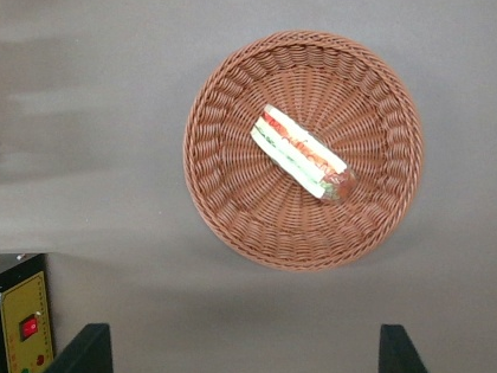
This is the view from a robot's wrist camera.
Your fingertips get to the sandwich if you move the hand 3.4 cm to the right, 2.8 cm up and 36.6 cm forward.
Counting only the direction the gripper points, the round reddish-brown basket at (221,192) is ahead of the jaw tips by 44.2 cm.
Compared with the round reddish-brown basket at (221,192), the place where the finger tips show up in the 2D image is lower.
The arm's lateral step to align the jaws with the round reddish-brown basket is 6.6 cm to the left.
